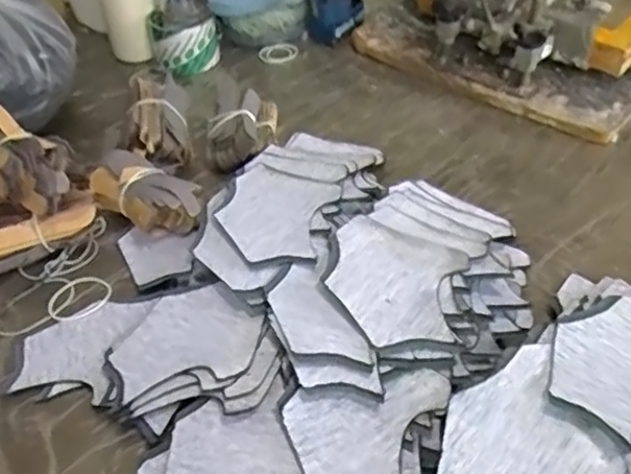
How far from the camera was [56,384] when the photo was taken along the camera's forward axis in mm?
464

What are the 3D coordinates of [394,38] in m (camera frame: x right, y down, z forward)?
(0.099, -0.249, 0.798)

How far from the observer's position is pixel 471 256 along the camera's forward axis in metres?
0.48

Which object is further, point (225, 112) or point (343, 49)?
point (343, 49)

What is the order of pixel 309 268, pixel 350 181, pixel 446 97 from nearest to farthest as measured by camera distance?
pixel 309 268 < pixel 350 181 < pixel 446 97

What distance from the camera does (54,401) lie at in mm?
456

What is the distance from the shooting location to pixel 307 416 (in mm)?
411

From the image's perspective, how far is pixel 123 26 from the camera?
817 mm

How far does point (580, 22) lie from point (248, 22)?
0.39 metres

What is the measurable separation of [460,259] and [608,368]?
4.83 inches

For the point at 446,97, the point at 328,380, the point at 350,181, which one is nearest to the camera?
the point at 328,380

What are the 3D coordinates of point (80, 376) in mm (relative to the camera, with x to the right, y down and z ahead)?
(-172, 102, 466)

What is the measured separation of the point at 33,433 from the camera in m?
0.44

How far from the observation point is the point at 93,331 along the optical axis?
49.9 centimetres

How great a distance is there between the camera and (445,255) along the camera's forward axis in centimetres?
48.0

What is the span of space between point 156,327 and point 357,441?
0.18 m

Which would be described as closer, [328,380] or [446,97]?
[328,380]

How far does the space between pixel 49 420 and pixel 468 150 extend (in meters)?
0.46

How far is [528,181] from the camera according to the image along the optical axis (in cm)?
61.4

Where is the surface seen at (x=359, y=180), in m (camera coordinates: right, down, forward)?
(0.041, -0.053, 0.589)

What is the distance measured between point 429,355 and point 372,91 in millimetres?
408

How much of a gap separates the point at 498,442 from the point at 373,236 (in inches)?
7.10

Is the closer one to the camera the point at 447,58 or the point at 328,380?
the point at 328,380
